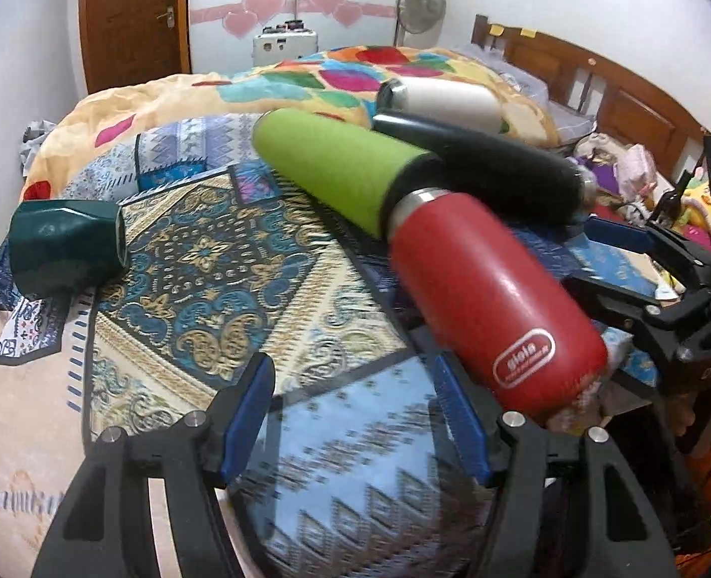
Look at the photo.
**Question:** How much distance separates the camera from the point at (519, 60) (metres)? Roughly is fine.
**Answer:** 1.02 metres

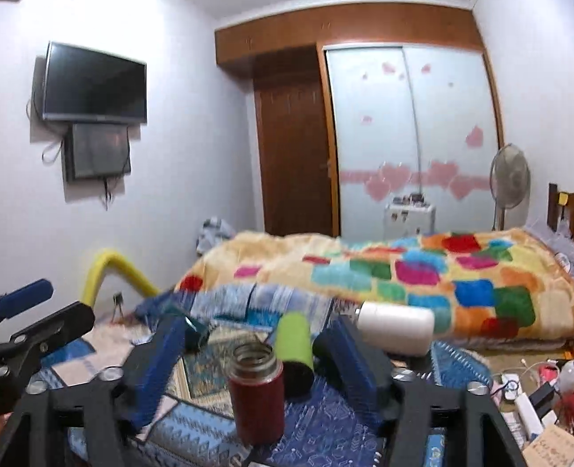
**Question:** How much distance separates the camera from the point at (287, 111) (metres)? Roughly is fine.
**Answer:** 2.82 metres

